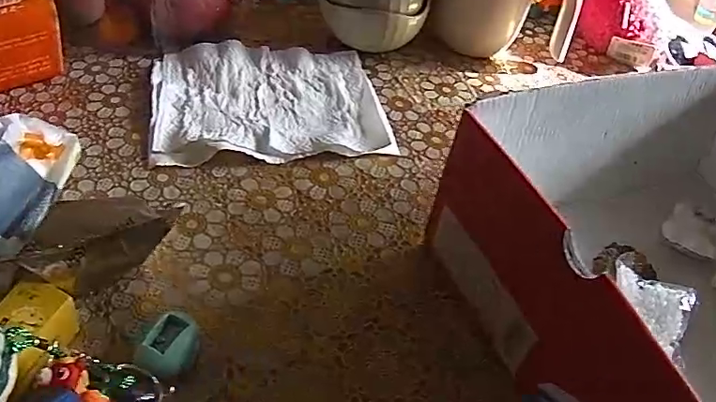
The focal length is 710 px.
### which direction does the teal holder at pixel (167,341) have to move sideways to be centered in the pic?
Right

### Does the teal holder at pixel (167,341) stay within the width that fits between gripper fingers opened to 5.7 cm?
Yes

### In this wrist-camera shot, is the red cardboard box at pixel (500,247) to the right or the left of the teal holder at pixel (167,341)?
Right

